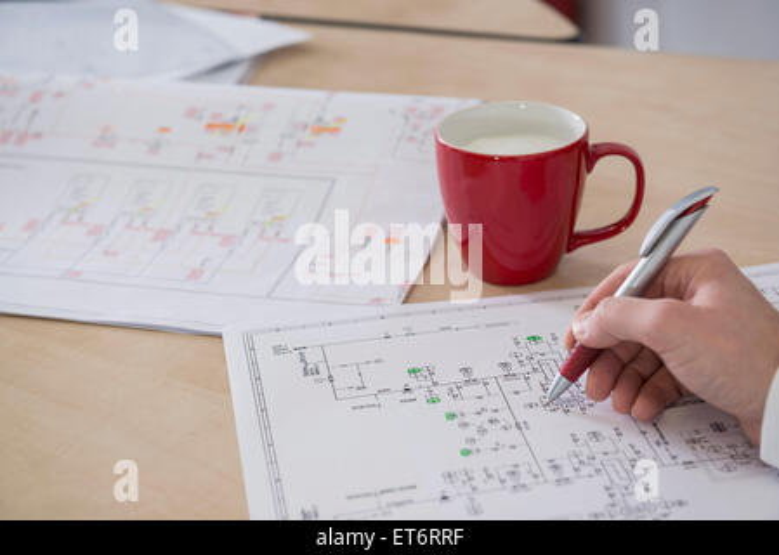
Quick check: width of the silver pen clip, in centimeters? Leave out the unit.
0.7
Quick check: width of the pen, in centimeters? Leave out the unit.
1.1
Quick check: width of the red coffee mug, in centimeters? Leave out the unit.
9.6
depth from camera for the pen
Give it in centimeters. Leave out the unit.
66.3
